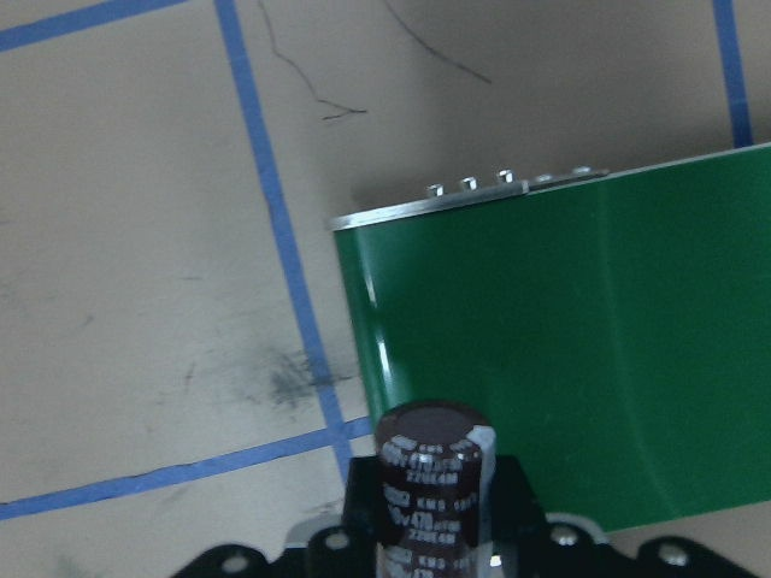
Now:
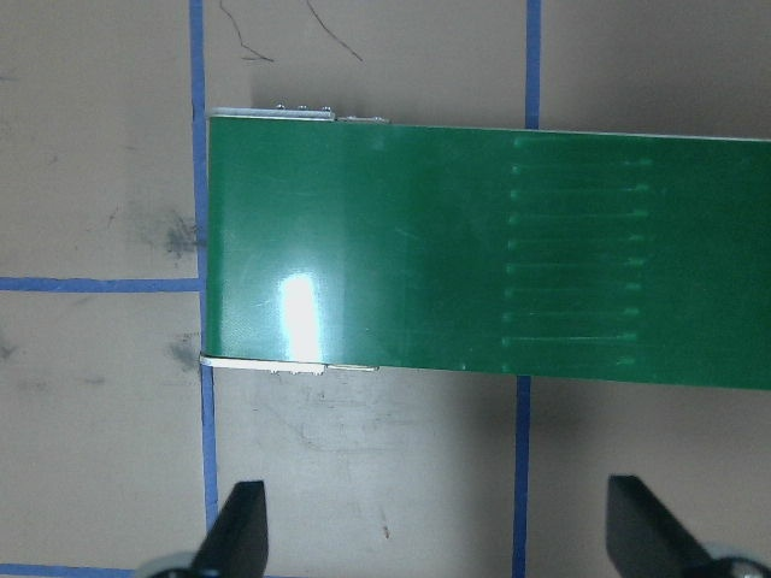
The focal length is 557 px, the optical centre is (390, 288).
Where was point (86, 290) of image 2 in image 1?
[177, 481]
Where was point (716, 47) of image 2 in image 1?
out of view
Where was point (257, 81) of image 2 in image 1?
[349, 145]
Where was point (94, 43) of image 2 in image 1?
[104, 145]
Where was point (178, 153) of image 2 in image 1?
[262, 269]
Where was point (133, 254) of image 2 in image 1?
[230, 419]
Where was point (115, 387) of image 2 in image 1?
out of view
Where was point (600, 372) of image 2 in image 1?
out of view
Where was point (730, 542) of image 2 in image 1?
out of view
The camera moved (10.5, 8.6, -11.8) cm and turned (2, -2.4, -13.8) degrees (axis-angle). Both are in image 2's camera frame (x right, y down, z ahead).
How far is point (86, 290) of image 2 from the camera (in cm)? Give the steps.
Same point in image 1: (177, 481)
Lens distortion: small
With the camera's turn undone = (177, 481) rotated by (-2, 2.4, 13.8) degrees = (159, 446)
Disparity in y = 446 − 290 = 156 px
Pixels from centre = 446 − 288 = 158 px
Depth = (focal length × move down − pixels from centre × move ahead) ÷ disparity = (557 × 8.6 − 158 × (-11.8)) ÷ 156 = (4790.2 − (-1864.4)) ÷ 156 = 6654.6 ÷ 156 = 42.7 cm
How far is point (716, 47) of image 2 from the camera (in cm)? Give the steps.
Same point in image 1: out of view, so can't triangulate
Estimated depth ≈ 38.9 cm
